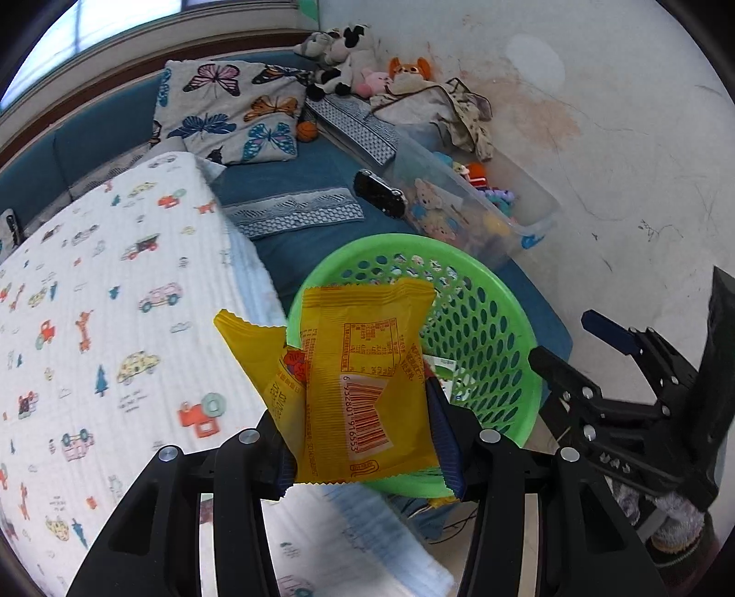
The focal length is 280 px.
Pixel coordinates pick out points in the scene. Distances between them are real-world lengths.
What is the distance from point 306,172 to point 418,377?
91.3cm

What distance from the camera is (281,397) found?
3.08 inches

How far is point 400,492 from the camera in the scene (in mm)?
189

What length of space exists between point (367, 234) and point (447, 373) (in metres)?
0.470

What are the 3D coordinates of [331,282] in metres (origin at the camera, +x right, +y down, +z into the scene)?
(-0.034, -0.030, 0.276)

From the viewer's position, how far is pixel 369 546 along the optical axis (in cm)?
16.2

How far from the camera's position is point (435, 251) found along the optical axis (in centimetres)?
32.0

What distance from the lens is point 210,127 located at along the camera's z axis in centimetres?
71.2

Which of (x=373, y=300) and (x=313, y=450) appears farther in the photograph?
(x=373, y=300)

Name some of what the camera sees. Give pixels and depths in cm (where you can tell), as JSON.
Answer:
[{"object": "green mesh basket", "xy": [501, 331]}, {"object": "car-print quilt", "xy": [92, 322]}, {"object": "yellow snack wrapper", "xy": [363, 381], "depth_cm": 10.5}]

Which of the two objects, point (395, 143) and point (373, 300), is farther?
point (395, 143)

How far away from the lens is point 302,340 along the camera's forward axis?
0.387 ft

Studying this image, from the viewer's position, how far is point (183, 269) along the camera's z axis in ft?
0.804

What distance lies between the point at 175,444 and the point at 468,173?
0.872m

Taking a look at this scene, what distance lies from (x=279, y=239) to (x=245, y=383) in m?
0.540

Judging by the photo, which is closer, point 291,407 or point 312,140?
point 291,407

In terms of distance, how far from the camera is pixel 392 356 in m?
0.111

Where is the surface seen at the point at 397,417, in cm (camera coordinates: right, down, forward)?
(1.2, 4.0, 10.2)
